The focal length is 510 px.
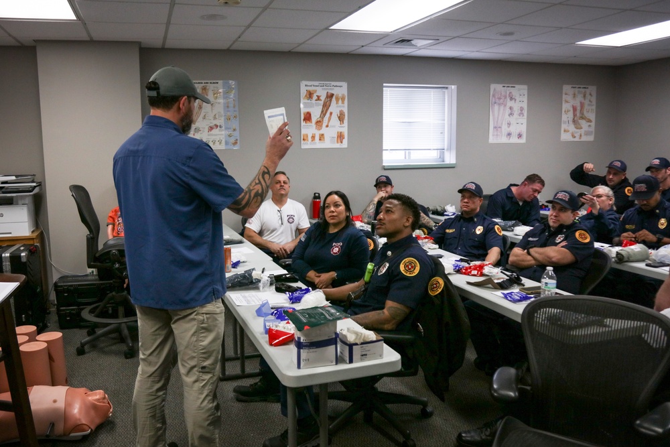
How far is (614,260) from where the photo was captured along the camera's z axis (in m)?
3.55

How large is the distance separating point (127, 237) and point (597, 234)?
3850 mm

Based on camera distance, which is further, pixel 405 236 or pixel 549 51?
pixel 549 51

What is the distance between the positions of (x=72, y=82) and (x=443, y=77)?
13.2 ft

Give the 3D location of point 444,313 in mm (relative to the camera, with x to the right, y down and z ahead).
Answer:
(495, 406, 2297)

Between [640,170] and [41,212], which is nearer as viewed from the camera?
[41,212]

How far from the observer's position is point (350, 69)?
18.7 ft

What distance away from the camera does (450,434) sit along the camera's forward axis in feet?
8.33

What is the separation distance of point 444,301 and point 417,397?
74cm

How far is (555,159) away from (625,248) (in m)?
3.58

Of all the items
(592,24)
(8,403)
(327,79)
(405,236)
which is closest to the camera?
(8,403)

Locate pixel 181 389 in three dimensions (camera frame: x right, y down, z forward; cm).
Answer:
(-92, 99, 304)

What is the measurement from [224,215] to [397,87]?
253cm

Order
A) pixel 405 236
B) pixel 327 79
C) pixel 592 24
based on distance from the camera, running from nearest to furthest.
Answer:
pixel 405 236 < pixel 592 24 < pixel 327 79

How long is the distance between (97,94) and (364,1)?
266cm

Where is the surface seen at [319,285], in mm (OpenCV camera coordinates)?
(-99, 387, 3189)

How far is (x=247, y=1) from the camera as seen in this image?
349 cm

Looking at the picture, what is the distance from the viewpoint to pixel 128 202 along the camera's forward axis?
182 cm

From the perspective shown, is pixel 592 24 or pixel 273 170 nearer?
pixel 273 170

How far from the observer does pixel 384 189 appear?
18.4ft

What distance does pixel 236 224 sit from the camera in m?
5.56

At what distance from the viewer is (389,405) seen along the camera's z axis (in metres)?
2.83

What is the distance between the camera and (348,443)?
8.05 ft
